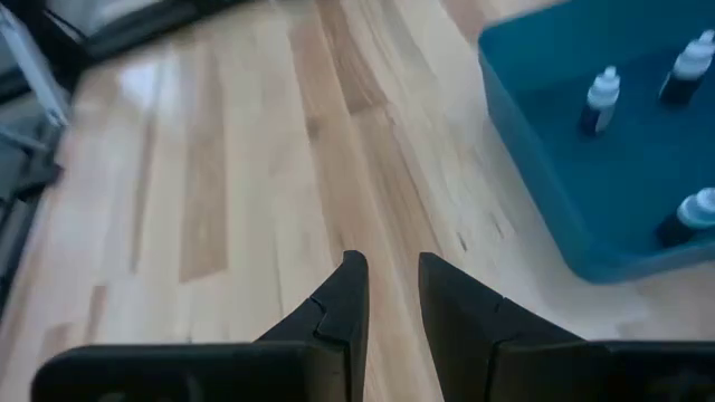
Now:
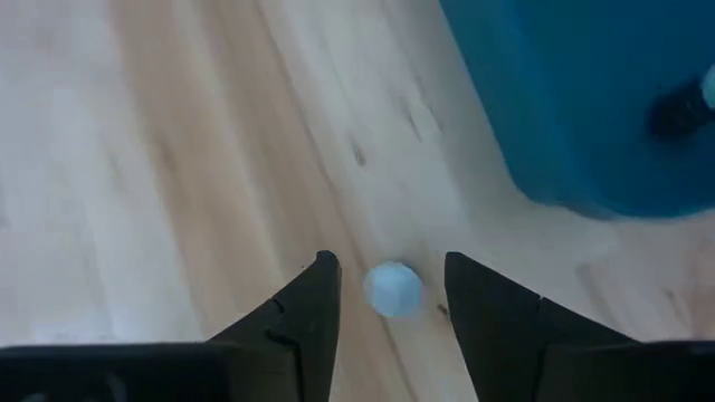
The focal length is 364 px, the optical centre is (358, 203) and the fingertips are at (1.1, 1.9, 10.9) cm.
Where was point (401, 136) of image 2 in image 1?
[491, 235]
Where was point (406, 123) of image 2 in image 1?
[494, 228]
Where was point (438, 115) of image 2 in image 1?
[515, 225]
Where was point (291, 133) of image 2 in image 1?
[419, 228]
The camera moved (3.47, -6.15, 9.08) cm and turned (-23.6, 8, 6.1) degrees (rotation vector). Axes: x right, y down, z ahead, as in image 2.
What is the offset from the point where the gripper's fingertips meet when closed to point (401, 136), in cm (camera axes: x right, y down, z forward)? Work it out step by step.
In image 1: (491, 235)
Lens distortion: small
Without the rotation = (491, 235) rotated by (23.6, -8, -6.1) degrees = (436, 70)
Disparity in y = 70 - 136 = -66 px
Pixels from centre = 70 - 203 = -133 px
Depth = (focal length * move down - pixels from centre * move ahead) / disparity = (364 * (-6.15) - (-133) * 9.08) / (-66) = (-2238.6 - (-1207.64)) / (-66) = -1030.96 / (-66) = 15.6 cm
Right of the camera = (x - centre x) * depth / focal length = (401 - 358) * 15.6 / 364 = 1.8 cm
Down from the camera = (y - centre y) * depth / focal length = (136 - 203) * 15.6 / 364 = -2.9 cm
Offset = (right, down, depth) - fingertips = (1.8, -2.9, 15.6) - (1.1, 1.9, 10.9) = (0.7, -4.8, 4.7) cm
Between the fingers? no
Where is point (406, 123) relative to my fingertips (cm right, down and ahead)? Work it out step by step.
In image 1: (494, 228)
Lens distortion: small
Without the rotation = (494, 228) rotated by (23.6, -8, -6.1) degrees = (439, 62)
Disparity in y = 62 - 123 = -61 px
Pixels from centre = 62 - 203 = -141 px
Depth = (focal length * move down - pixels from centre * move ahead) / disparity = (364 * (-6.15) - (-141) * 9.08) / (-61) = (-2238.6 - (-1280.28)) / (-61) = -958.32 / (-61) = 15.7 cm
Right of the camera = (x - centre x) * depth / focal length = (406 - 358) * 15.7 / 364 = 2.1 cm
Down from the camera = (y - centre y) * depth / focal length = (123 - 203) * 15.7 / 364 = -3.5 cm
Offset = (right, down, depth) - fingertips = (2.1, -3.5, 15.7) - (1.1, 1.9, 10.9) = (1.0, -5.4, 4.8) cm
Between the fingers? no
